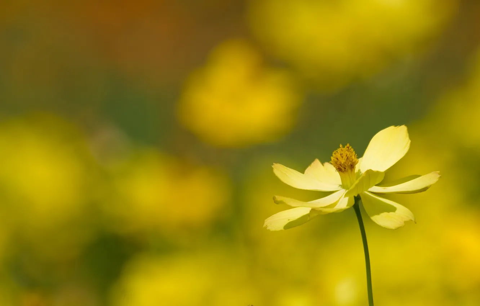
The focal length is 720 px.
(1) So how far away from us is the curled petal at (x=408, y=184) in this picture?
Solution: The camera is separated from the curled petal at (x=408, y=184) by 22.4 centimeters.
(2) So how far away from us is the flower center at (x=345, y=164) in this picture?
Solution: The camera is separated from the flower center at (x=345, y=164) by 26.1 centimeters.
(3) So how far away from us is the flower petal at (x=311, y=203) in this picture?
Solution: The camera is separated from the flower petal at (x=311, y=203) by 22.6 centimeters.
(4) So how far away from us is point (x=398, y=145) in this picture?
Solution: The camera is separated from point (x=398, y=145) by 23.9 centimeters.
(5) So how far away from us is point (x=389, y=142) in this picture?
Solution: The camera is separated from point (x=389, y=142) by 24.3 centimeters.
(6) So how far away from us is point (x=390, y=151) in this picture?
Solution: The camera is separated from point (x=390, y=151) by 24.2 centimeters.
